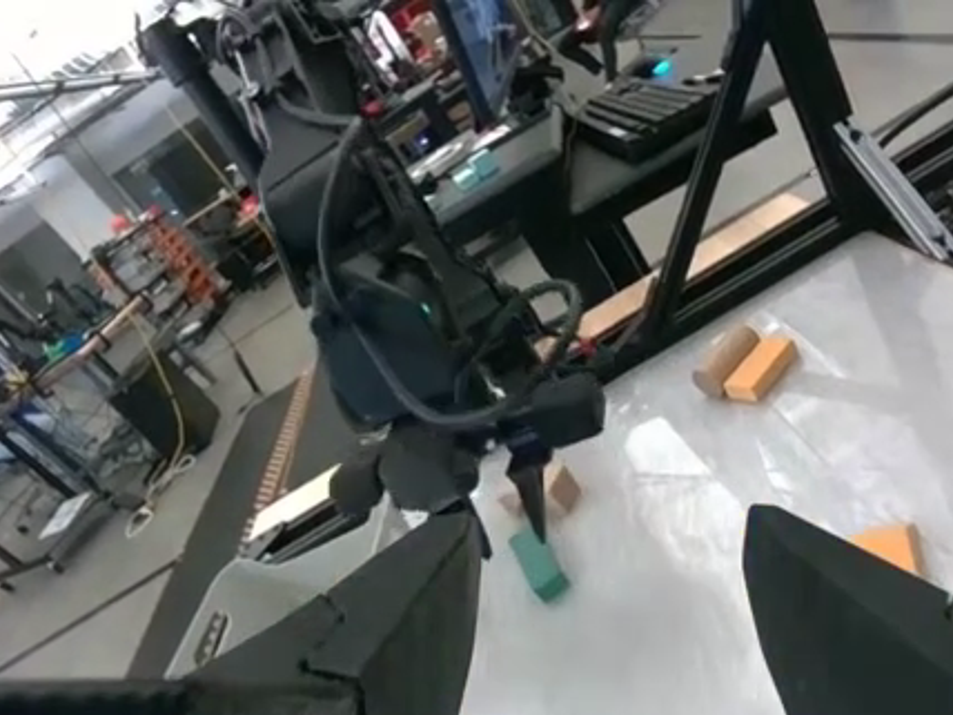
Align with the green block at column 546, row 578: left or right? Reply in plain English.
Should be left.
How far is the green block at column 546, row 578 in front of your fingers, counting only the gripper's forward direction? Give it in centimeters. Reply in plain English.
Close to 34.6 cm.
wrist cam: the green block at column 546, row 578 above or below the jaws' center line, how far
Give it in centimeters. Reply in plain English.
Estimate: 23.5 cm down.
